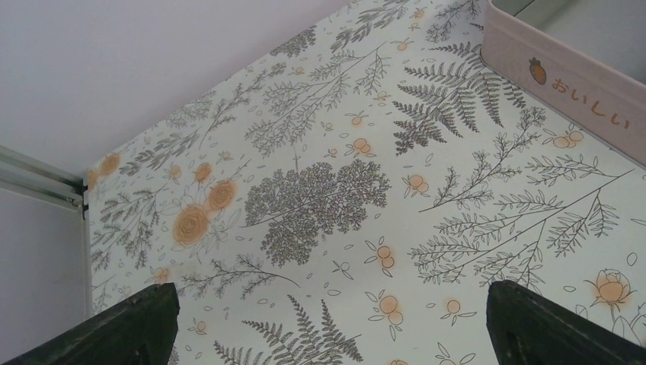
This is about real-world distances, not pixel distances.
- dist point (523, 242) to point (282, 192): 190 millimetres
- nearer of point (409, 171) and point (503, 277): Point (503, 277)
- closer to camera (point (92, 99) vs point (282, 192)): Point (282, 192)
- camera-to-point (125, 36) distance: 315 millimetres
